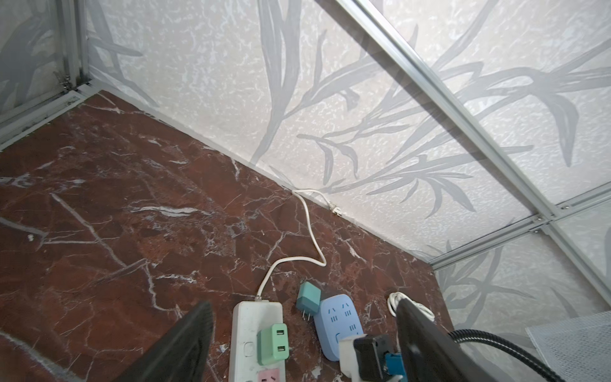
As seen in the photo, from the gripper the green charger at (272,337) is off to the left.
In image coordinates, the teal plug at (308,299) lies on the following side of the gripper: right.
